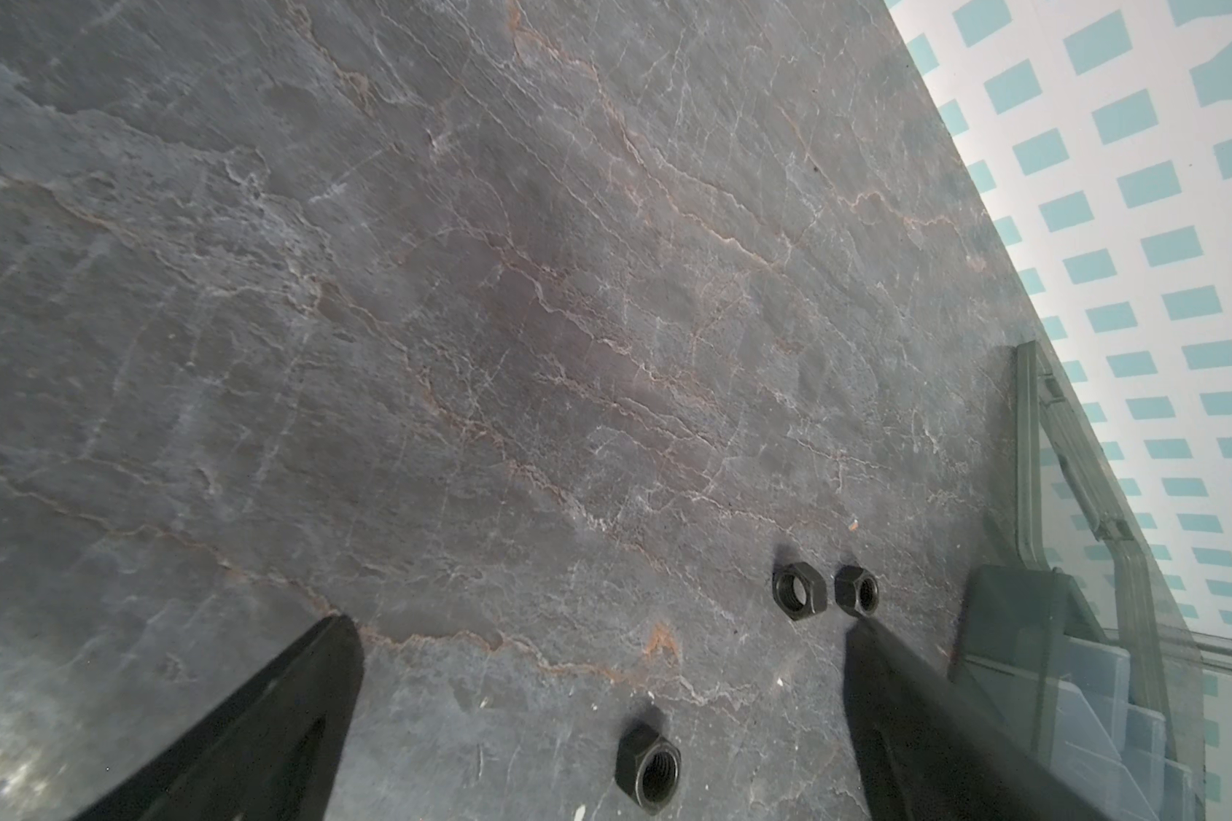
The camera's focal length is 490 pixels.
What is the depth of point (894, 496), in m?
0.294
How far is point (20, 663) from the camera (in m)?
0.105
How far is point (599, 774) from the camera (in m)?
0.172
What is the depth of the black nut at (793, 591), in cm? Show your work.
True size: about 2.3 cm
Edges: (774, 596), (825, 584)
Size in pixels = sqrt((825 - 774)^2 + (596 - 584)^2) = 52 px
Distance = focal length * true size / size in pixels = 490 * 2.3 / 52 = 21.7 cm
